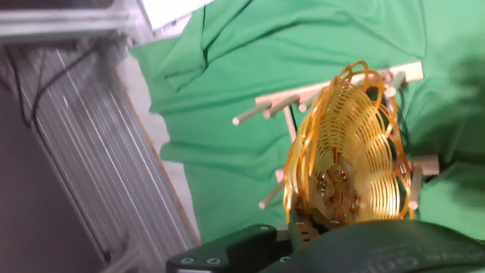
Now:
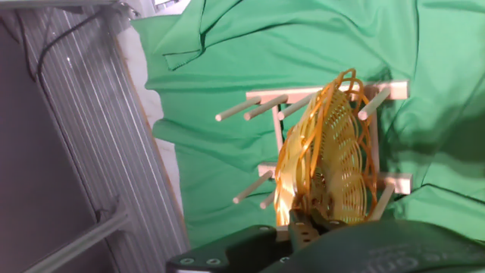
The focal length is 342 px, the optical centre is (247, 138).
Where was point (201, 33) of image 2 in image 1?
[203, 49]
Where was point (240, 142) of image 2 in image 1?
[254, 152]
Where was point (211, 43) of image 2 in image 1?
[213, 58]
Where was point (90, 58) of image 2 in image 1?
[88, 95]
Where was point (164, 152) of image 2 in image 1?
[174, 176]
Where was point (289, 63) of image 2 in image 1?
[296, 63]
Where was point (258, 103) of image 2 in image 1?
[269, 107]
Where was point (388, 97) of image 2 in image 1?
[404, 80]
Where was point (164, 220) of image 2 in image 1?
[180, 250]
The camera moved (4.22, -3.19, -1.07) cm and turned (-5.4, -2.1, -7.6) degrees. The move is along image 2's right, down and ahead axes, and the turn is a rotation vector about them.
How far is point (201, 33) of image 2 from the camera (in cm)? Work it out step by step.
Match in image 1: (203, 49)
Lens distortion: small
With the camera's turn undone = (203, 49) rotated by (5.4, 2.1, 7.6) degrees = (229, 10)
Parallax in x = 229 - 201 = 28 px
Pixels from centre = 229 - 247 = -18 px
Depth = (focal length · move right - pixels from centre · move ahead) / parallax = (342 · 4.22 - (-18) · (-1.07)) / 28 = (1443.24 - 19.26) / 28 = 1423.98 / 28 = 50.9 cm
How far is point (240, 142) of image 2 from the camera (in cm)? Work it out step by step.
Match in image 1: (254, 152)
Lens distortion: small
With the camera's turn undone = (254, 152) rotated by (5.4, 2.1, 7.6) degrees = (267, 121)
Parallax in x = 267 - 240 = 27 px
Pixels from centre = 267 - 247 = 20 px
Depth = (focal length · move right - pixels from centre · move ahead) / parallax = (342 · 4.22 - 20 · (-1.07)) / 27 = (1443.24 - (-21.4)) / 27 = 1464.64 / 27 = 54.2 cm
